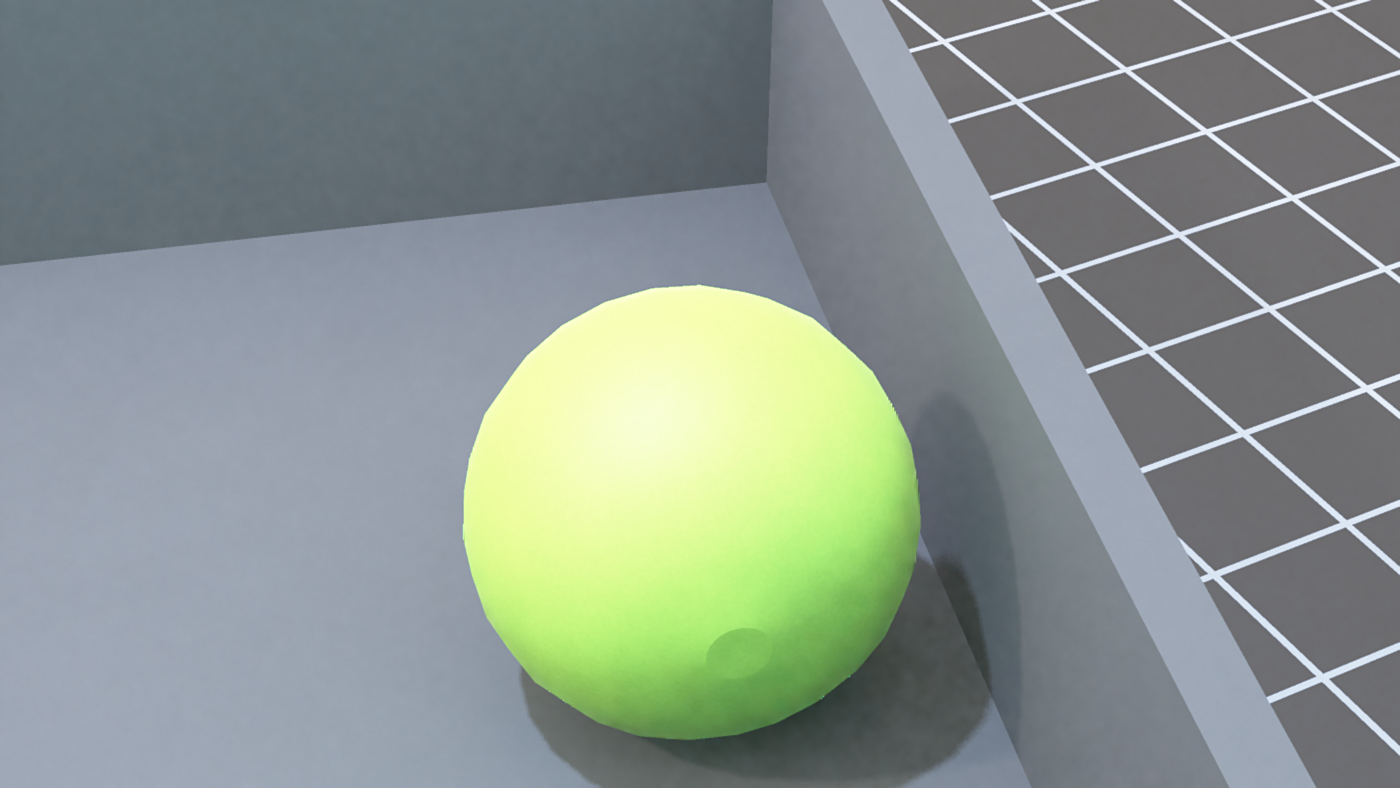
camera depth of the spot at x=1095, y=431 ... 46 cm
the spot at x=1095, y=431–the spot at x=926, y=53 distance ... 26 cm
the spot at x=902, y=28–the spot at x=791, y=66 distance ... 11 cm
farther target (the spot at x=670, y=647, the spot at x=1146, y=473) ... the spot at x=1146, y=473
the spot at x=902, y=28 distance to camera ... 72 cm
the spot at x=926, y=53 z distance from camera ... 71 cm
